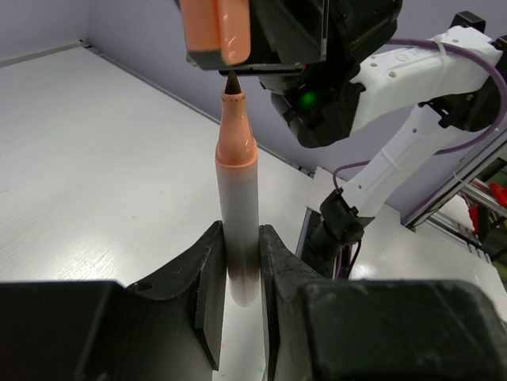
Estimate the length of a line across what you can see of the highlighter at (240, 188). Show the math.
Physical span: about 1.4 cm
Edge pixels: (218, 189), (257, 188)
Span in the image = sqrt((257 - 218)^2 + (189 - 188)^2) = 39 px
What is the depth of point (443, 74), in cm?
33.1
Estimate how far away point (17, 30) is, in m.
0.654
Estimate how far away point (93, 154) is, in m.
0.565
